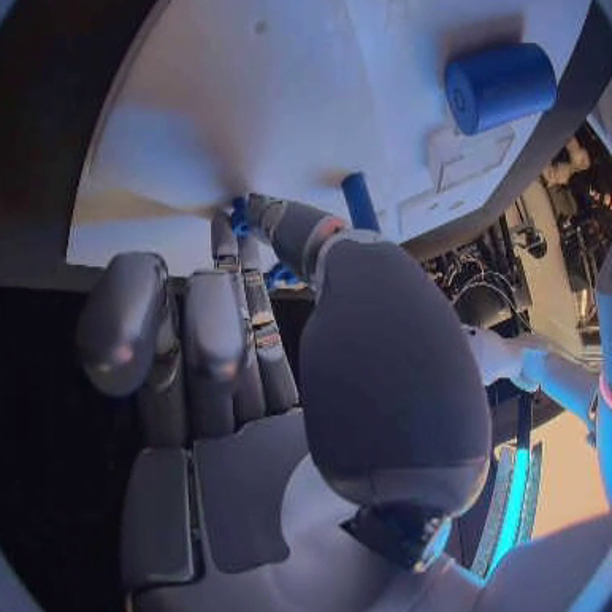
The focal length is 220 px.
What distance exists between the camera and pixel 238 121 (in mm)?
80

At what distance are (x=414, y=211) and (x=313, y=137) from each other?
0.169 meters

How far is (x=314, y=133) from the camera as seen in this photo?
0.100 metres

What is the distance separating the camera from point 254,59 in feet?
0.187

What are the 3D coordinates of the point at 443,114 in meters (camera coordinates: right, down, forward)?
(0.090, -0.098, 0.099)

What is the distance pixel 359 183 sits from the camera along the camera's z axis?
0.412 feet

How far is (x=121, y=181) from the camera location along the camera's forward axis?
0.078 m

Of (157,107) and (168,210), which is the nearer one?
(157,107)

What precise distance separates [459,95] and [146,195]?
0.178m

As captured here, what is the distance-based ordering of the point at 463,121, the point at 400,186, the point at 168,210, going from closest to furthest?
the point at 463,121
the point at 168,210
the point at 400,186

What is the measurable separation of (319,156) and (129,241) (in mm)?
144

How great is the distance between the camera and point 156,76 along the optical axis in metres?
0.047

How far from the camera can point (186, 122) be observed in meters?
0.070

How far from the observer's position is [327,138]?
4.17 inches

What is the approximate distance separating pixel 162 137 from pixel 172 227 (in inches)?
2.75

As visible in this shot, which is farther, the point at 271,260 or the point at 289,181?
the point at 271,260

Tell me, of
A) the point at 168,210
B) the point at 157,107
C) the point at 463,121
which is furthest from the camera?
the point at 168,210

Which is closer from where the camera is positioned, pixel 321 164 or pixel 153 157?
pixel 153 157

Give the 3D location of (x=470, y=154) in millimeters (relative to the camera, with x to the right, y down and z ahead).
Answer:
(122, -86, 113)

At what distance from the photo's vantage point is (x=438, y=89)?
3.19 inches

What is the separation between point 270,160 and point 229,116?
1.43 inches

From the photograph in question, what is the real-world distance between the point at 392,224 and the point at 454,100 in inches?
6.72

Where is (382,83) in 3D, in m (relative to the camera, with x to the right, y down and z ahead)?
(0.038, -0.086, 0.077)
